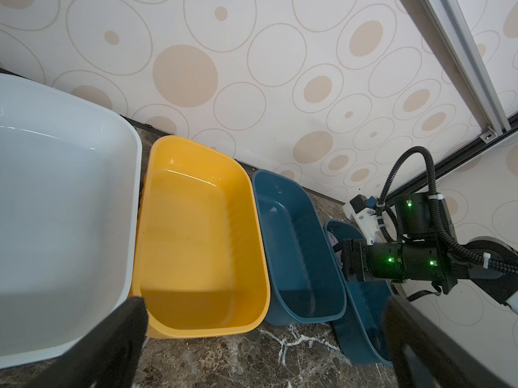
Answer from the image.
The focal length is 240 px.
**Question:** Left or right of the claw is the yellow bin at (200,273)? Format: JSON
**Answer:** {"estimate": "left"}

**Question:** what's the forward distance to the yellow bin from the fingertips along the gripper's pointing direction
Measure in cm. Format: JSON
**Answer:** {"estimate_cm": 16.9}

